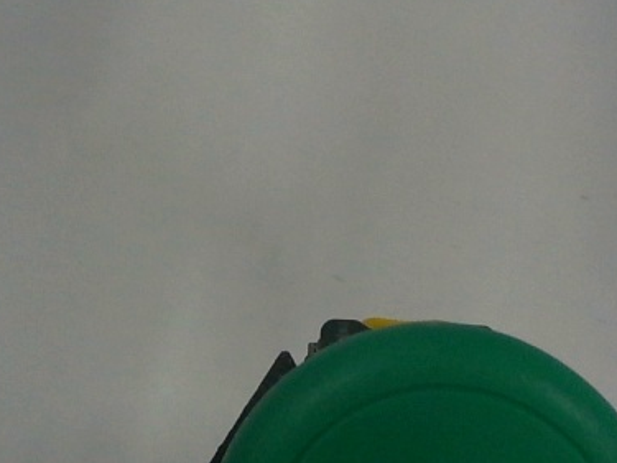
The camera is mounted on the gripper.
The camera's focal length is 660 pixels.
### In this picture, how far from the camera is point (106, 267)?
208 millimetres

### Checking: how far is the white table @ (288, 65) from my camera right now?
244 millimetres

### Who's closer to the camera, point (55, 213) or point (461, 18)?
point (55, 213)

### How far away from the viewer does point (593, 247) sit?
223 millimetres

